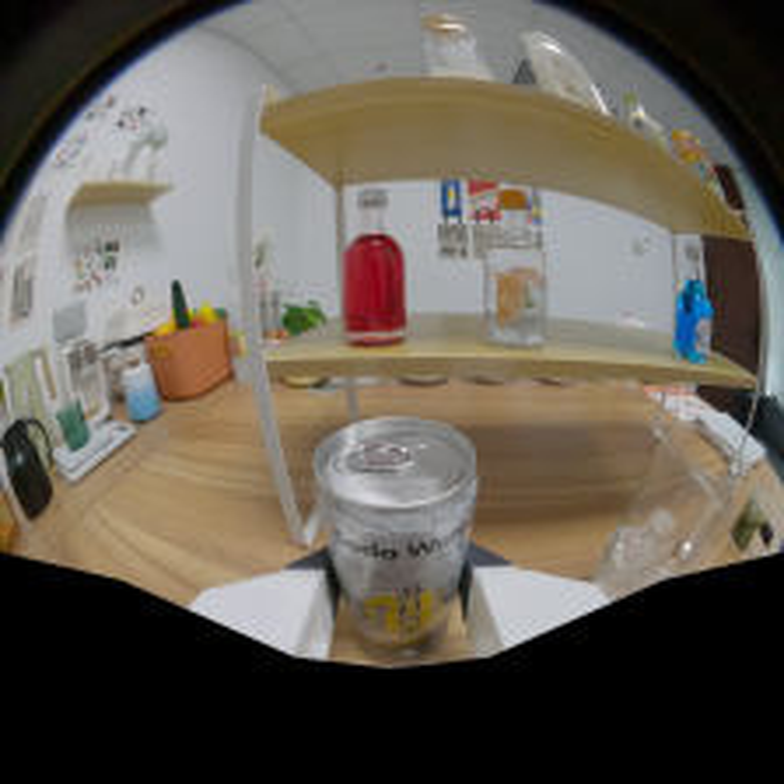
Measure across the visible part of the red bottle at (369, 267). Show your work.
Physical size ≈ 3.5 cm
Endpoints: (344, 267), (404, 267)
Apparent size = 404 − 344 = 60 px
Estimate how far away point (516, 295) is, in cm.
15.3
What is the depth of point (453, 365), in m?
0.154
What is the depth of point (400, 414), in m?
0.464
